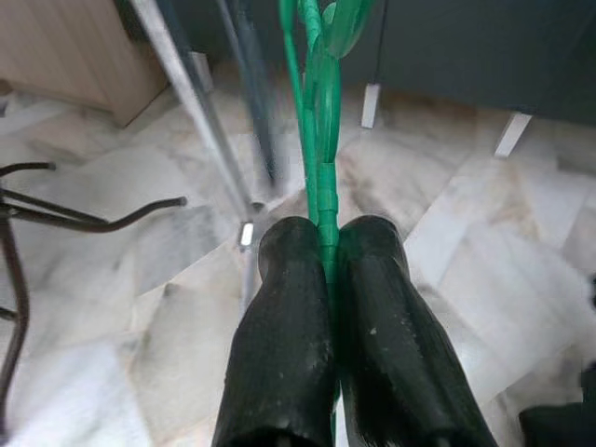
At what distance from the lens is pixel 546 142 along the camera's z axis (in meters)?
1.042

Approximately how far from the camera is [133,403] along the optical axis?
0.710 metres

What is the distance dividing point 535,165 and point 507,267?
34.3 centimetres

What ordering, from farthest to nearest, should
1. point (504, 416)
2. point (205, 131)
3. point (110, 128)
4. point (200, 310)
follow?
point (110, 128)
point (200, 310)
point (504, 416)
point (205, 131)

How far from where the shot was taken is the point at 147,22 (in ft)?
0.916

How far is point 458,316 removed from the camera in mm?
790

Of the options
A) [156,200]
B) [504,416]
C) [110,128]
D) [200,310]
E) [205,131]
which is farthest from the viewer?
[110,128]

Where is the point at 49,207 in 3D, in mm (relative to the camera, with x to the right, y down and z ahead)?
(-547, -39, 813)

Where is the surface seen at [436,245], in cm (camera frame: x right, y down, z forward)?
(32.9, 4.9, 88.6)

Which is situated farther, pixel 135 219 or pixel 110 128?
pixel 110 128

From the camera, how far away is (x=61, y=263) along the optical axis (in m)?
0.888

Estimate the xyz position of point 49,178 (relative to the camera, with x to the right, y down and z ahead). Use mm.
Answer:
(-698, -130, 1036)

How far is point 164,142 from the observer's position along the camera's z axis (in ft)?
3.637

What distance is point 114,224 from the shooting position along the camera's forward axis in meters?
0.779

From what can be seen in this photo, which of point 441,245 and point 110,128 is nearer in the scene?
point 441,245

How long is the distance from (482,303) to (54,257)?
1.003 meters

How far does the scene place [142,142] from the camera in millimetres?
1110

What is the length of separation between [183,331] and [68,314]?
0.884 feet

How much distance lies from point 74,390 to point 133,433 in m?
0.154

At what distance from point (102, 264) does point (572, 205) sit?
45.88 inches

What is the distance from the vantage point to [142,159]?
1068 mm

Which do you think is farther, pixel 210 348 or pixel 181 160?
pixel 181 160

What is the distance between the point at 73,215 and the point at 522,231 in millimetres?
1040
